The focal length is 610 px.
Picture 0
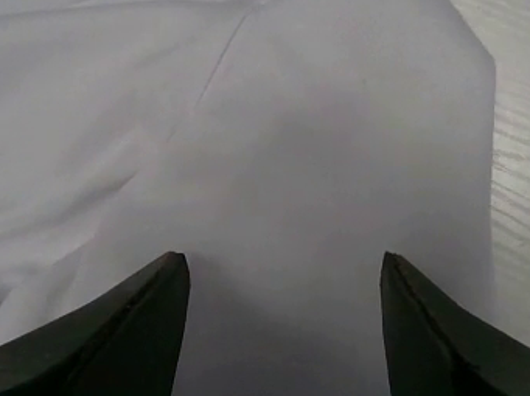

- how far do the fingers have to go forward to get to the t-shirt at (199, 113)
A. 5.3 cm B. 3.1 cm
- A
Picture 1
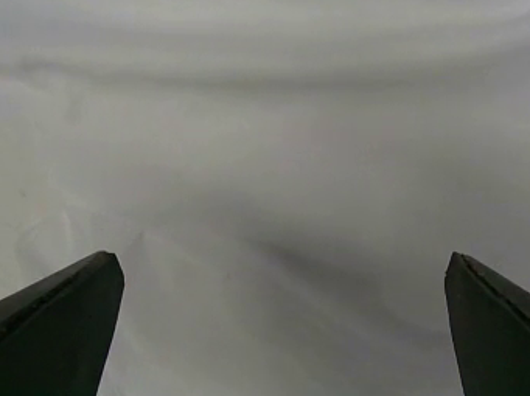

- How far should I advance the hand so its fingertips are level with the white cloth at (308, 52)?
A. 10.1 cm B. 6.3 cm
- A
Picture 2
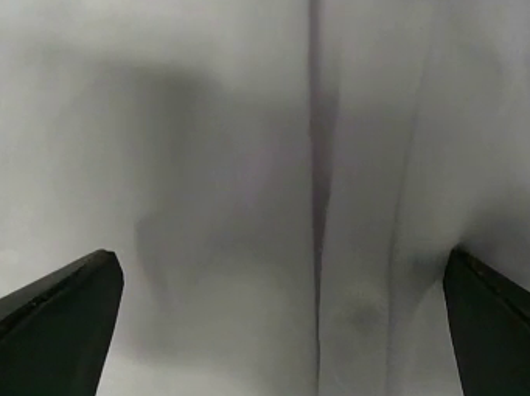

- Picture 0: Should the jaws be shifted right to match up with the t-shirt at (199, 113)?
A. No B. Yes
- A
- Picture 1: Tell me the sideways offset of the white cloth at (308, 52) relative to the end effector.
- right 0.6 cm
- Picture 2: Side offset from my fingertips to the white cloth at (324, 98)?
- right 1.0 cm
